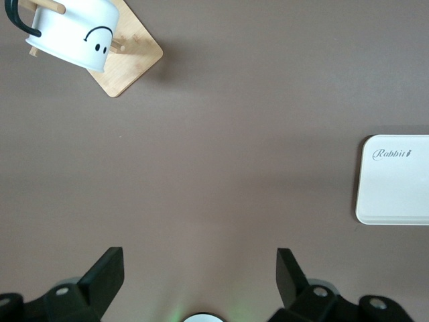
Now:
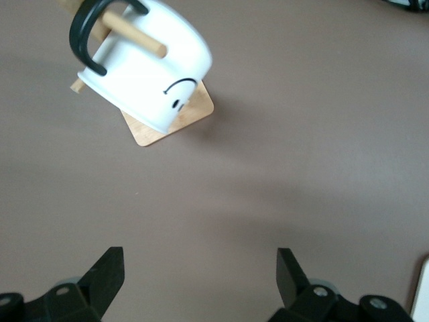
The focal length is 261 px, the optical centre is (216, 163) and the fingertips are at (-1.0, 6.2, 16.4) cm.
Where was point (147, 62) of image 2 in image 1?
[62, 20]
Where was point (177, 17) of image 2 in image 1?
out of view
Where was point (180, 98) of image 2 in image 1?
[100, 42]
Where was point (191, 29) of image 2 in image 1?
out of view
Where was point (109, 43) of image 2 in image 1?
[38, 12]
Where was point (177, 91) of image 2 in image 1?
[95, 37]
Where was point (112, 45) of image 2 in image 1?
[39, 14]
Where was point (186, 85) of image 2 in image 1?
[101, 32]
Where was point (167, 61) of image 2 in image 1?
[75, 16]
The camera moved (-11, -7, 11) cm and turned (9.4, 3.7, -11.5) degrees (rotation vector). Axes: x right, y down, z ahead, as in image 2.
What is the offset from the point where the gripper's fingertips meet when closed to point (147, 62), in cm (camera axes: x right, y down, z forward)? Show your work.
Match in image 1: (62, 20)
Lens distortion: small
With the camera's turn undone = (62, 20) rotated by (-9.4, -3.7, 11.5) degrees = (79, 40)
Disparity in x = 79 - 147 = -68 px
Pixels from centre = 79 - 216 = -137 px
Depth = (focal length * move right - pixels from centre * move ahead) / disparity = (261 * (-11) - (-137) * 11) / (-68) = (-2871 - (-1507)) / (-68) = -1364 / (-68) = 20.1 cm
Right of the camera = (x - centre x) * depth / focal length = (147 - 216) * 20.1 / 261 = -5.3 cm
Down from the camera = (y - centre y) * depth / focal length = (62 - 163) * 20.1 / 261 = -7.8 cm
From the fingertips = (right, down, depth) - fingertips = (-5.3, -7.8, 20.1) - (-1.0, 6.2, 16.4) = (-4.3, -14.0, 3.7) cm
Would closing now pinch that exact spot? no
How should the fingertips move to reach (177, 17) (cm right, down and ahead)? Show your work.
Match in image 1: out of view, so can't triangulate
Depth: about 20.7 cm
Right of the camera: about -3.2 cm
Down from the camera: about -11.7 cm
From the fingertips = (right, down, depth) - fingertips = (-3.2, -11.7, 20.7) - (-1.0, 6.2, 16.4) = (-2.2, -17.9, 4.3) cm
Would closing now pinch that exact spot? no
